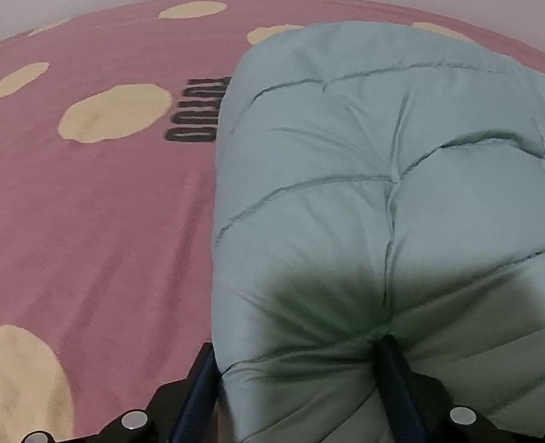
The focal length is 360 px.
Is the pale blue-green puffer jacket at 399,199 nearer the camera than the spot at pixel 453,22 is?
yep
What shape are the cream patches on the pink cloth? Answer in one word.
Round
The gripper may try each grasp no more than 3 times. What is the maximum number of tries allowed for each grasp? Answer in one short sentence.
Each grasp may be tried at most 3 times.
How much distance separates the camera from the spot at pixel 137,3? I need it in metres. Number only.
0.573
Next: the spot at pixel 398,109 or the spot at pixel 313,413, which is closer to the camera?
spot at pixel 313,413
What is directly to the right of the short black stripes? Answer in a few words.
The pale blue-green quilted item
how far is the spot at pixel 170,406 from the spot at pixel 313,413 in real life
I need it in metres. Number only.
0.043
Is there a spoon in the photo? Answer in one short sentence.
No, there is no spoon in the photo.
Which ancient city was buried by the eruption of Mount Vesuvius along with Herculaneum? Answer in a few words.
The city of Pompeii
